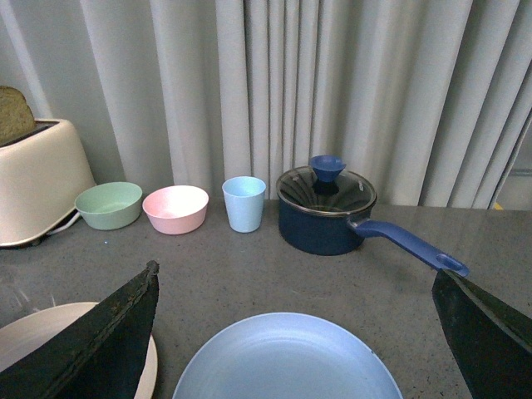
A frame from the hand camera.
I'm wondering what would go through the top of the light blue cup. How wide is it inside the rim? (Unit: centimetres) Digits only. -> 7
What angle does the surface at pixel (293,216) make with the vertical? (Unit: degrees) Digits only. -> 5
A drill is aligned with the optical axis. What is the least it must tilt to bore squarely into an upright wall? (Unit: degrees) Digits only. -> 30
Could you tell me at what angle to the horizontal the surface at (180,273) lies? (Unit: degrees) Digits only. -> 0
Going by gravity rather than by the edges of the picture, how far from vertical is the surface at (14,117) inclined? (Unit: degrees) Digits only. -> 6
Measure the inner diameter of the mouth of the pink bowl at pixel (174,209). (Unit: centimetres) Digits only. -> 11
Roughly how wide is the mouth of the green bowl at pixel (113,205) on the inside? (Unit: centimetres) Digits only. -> 10
